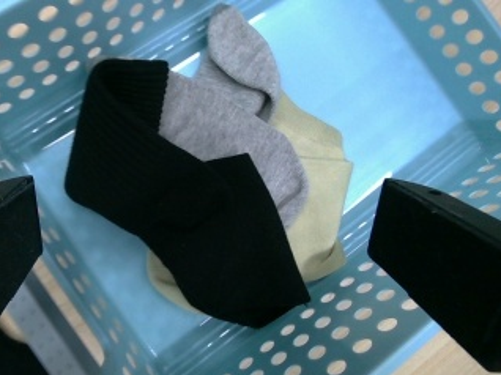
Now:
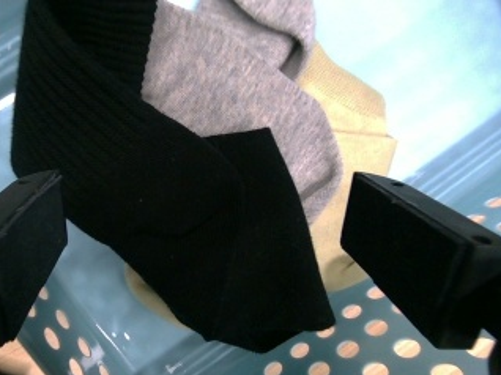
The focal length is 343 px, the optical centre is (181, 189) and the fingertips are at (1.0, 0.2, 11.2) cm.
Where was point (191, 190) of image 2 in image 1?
[195, 196]
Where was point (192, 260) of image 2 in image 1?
[198, 249]
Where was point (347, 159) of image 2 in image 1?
[313, 178]
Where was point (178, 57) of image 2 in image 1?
[184, 109]
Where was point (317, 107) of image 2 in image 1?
[285, 140]
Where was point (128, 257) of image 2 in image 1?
[152, 245]
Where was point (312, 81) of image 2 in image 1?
[284, 122]
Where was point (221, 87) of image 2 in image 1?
[214, 128]
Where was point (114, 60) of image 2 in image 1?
[141, 112]
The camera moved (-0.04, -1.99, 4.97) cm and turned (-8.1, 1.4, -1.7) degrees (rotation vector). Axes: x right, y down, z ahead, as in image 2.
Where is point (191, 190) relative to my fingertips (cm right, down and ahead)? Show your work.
Match in image 1: (195, 196)
Lens distortion: small
Without the rotation = (195, 196) rotated by (8.1, -1.4, 1.7) degrees = (187, 148)
Disparity in y = 148 − 190 = -42 px
Pixels from centre = 148 − 189 = -41 px
Depth = (focal length × move down − pixels from centre × move ahead) ÷ disparity = (343 × (-1.99) − (-41) × 4.97) ÷ (-42) = (-682.57 − (-203.77)) ÷ (-42) = -478.8 ÷ (-42) = 11.4 cm
Right of the camera = (x − centre x) × depth ÷ focal length = (191 − 181) × 11.4 ÷ 343 = 0.3 cm
Down from the camera = (y − centre y) × depth ÷ focal length = (190 − 189) × 11.4 ÷ 343 = 0.0 cm
Offset = (right, down, depth) − fingertips = (0.3, 0.0, 11.4) − (1.0, 0.2, 11.2) = (-0.7, -0.2, 0.2) cm
Would closing now pinch that exact spot? yes
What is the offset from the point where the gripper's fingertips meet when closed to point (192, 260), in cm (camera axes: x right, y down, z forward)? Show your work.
Match in image 1: (198, 249)
Lens distortion: small
Without the rotation = (198, 249) rotated by (8.1, -1.4, 1.7) degrees = (188, 200)
Disparity in y = 200 − 260 = -60 px
Pixels from centre = 200 − 189 = 11 px
Depth = (focal length × move down − pixels from centre × move ahead) ÷ disparity = (343 × (-1.99) − 11 × 4.97) ÷ (-60) = (-682.57 − 54.67) ÷ (-60) = -737.24 ÷ (-60) = 12.3 cm
Right of the camera = (x − centre x) × depth ÷ focal length = (192 − 181) × 12.3 ÷ 343 = 0.4 cm
Down from the camera = (y − centre y) × depth ÷ focal length = (260 − 189) × 12.3 ÷ 343 = 2.5 cm
Offset = (right, down, depth) − fingertips = (0.4, 2.5, 12.3) − (1.0, 0.2, 11.2) = (-0.6, 2.3, 1.1) cm
Would closing now pinch that exact spot? no
